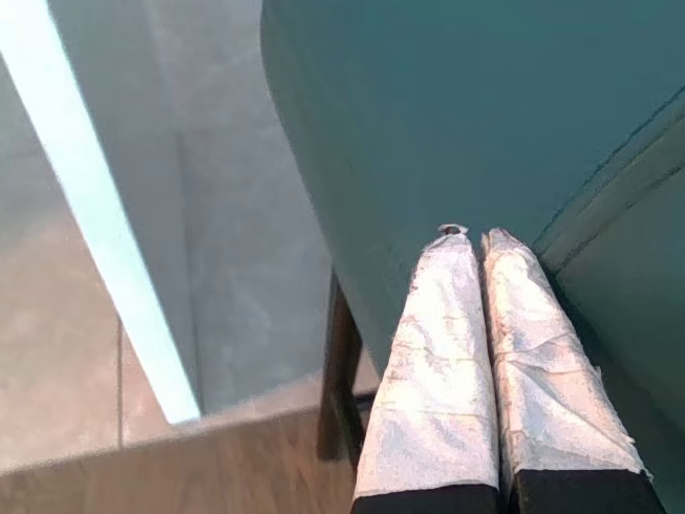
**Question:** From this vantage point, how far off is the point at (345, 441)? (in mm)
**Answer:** 780

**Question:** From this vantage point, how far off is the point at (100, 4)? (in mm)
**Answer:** 676

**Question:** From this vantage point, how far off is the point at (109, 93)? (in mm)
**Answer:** 636

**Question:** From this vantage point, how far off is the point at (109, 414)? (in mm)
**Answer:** 876

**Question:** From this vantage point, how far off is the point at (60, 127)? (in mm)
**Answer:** 529

